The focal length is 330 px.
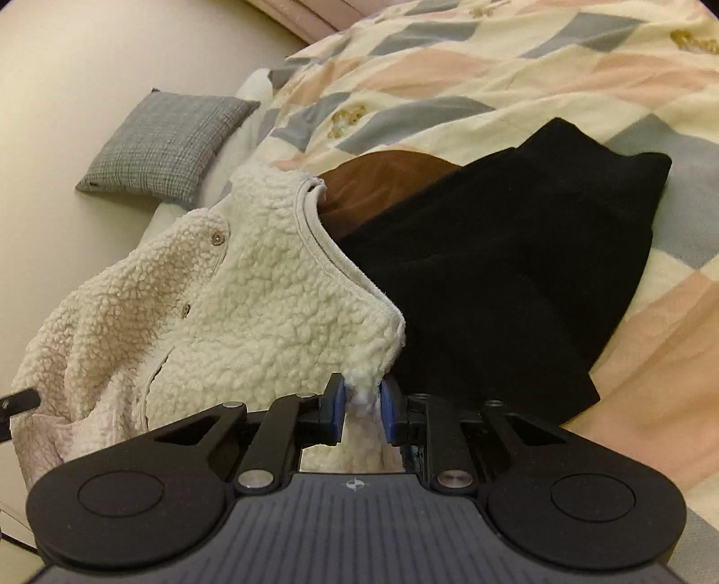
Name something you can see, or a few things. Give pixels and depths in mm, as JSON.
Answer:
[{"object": "cream fleece jacket", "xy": [270, 288], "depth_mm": 199}, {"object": "patchwork quilt", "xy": [450, 81], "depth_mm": 332}]

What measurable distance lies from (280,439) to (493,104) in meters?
0.336

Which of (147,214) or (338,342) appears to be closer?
(338,342)

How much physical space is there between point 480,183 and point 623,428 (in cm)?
17.7

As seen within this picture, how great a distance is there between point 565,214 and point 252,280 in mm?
201

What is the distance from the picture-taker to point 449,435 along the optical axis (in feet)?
0.247

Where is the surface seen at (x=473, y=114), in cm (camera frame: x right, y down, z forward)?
(11.1, -18.5, 27.4)

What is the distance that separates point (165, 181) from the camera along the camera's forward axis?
667 mm

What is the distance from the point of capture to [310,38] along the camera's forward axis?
1.213 meters

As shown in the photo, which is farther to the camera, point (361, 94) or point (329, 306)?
point (361, 94)

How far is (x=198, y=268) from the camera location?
0.307m

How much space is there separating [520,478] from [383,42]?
0.653 metres

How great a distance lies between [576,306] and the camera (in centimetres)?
15.9

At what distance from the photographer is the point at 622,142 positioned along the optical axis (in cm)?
16.0

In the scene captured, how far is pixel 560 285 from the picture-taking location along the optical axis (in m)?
0.167

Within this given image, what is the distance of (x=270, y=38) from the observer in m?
1.159

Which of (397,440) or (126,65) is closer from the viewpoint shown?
(397,440)

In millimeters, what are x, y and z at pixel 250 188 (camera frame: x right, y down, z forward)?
(-77, -83, 220)
